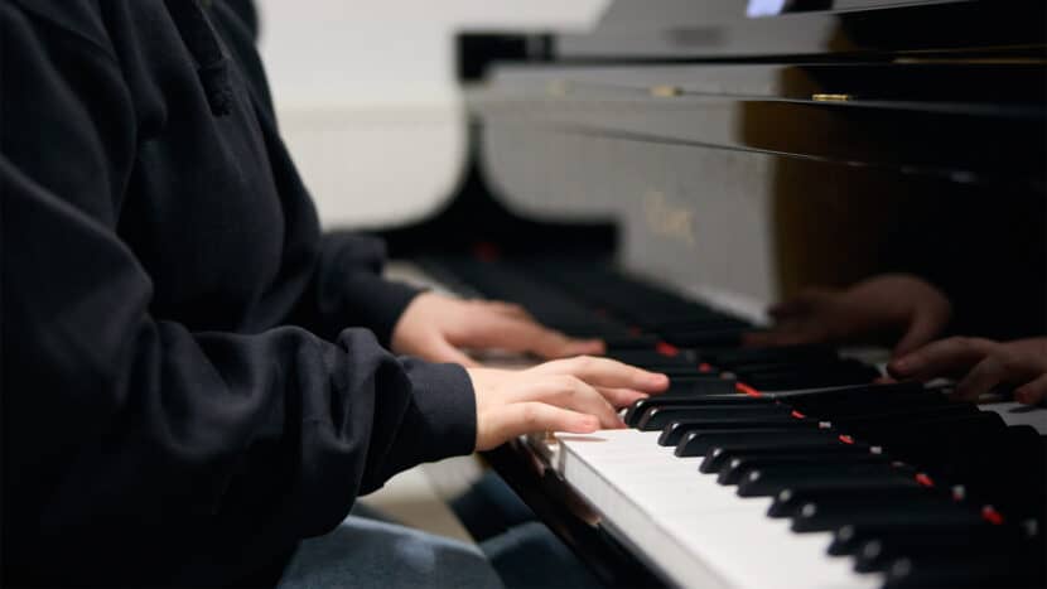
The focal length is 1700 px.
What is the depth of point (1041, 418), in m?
1.036
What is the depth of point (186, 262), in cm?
108.3
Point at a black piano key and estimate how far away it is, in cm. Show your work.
Location: (881, 515)
Edge pixels: (792, 520), (976, 512)
Span in the image = √((976 − 792)² + (520 − 512)²) = 184 px
Real span ≈ 9.9 cm
Depth = focal length × real span ÷ span in the image = 1700 × 9.9 ÷ 184 = 91.5 cm
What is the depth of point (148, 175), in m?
1.053
